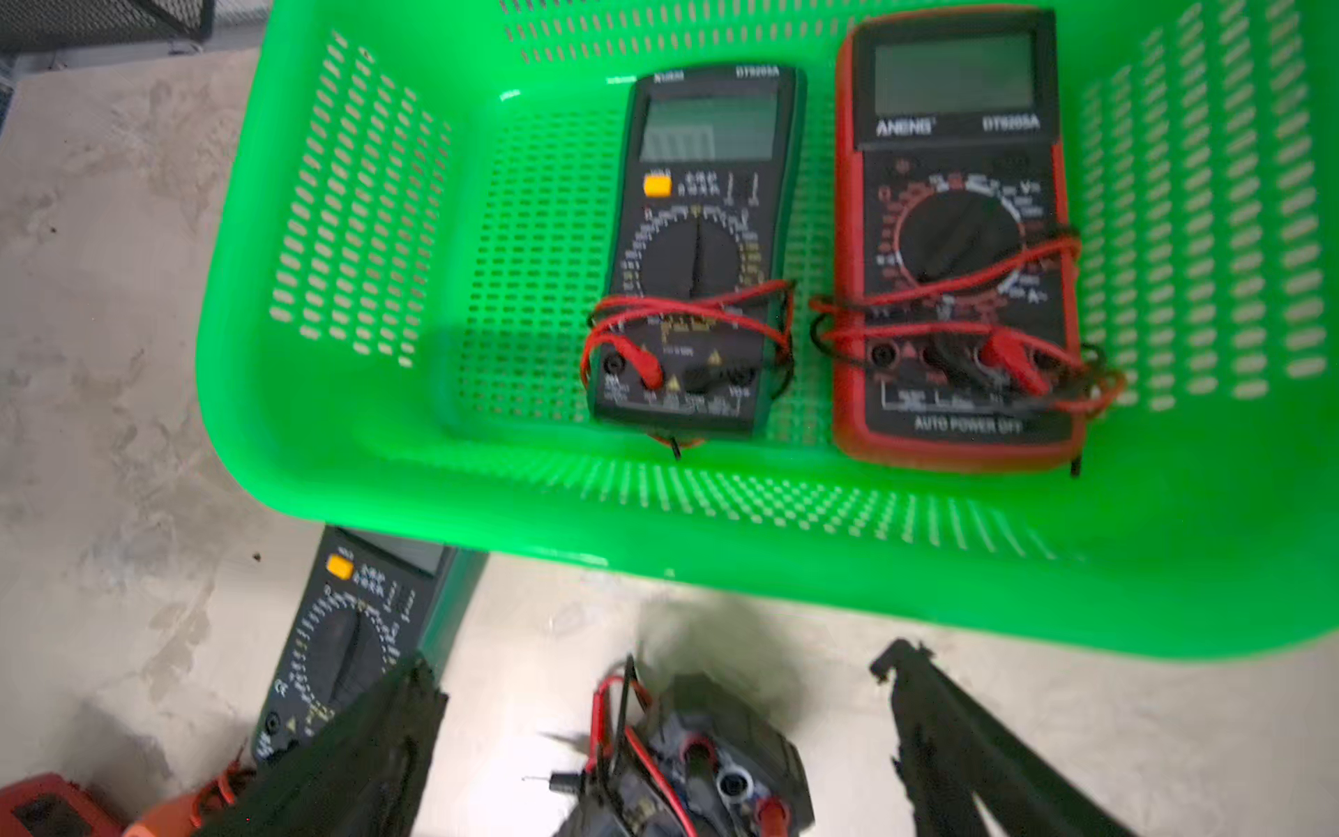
Q: In the real world, how long is the multimeter at x=685, y=364? No need to be exact.
A: Along its longest axis, the multimeter at x=685, y=364 measures 178 mm.
Q: Compared to 30 mm, is the multimeter at x=685, y=364 wider?
A: Yes
Q: What is the depth value of the multimeter at x=685, y=364? No need to be exact.
A: The distance from the camera to the multimeter at x=685, y=364 is 204 mm.
Q: Depth of the basket from the viewer? No need to be exact.
A: From the lens, the basket is about 256 mm away.
